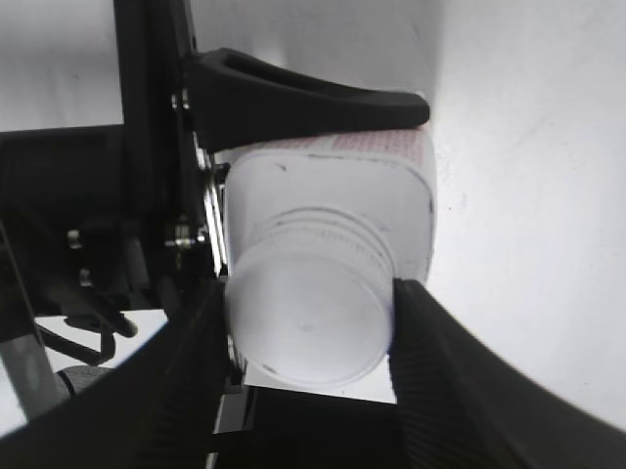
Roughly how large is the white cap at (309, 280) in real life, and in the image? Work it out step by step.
Real size ≈ 4.1 cm
Edges: (308, 388), (311, 208)
Size in the image = √((311 − 308)² + (388 − 208)²) = 180 px
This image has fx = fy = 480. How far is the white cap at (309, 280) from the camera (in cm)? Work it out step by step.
Distance from the camera = focal length × real size / size in the image = 480 × 4.1 / 180 = 10.9 cm
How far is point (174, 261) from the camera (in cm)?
14.6
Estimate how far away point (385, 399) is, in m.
0.29
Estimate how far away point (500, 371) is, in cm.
7.9
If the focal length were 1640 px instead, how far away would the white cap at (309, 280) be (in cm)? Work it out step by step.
Distance from the camera = focal length × real size / size in the image = 1640 × 4.1 / 180 = 37.4 cm
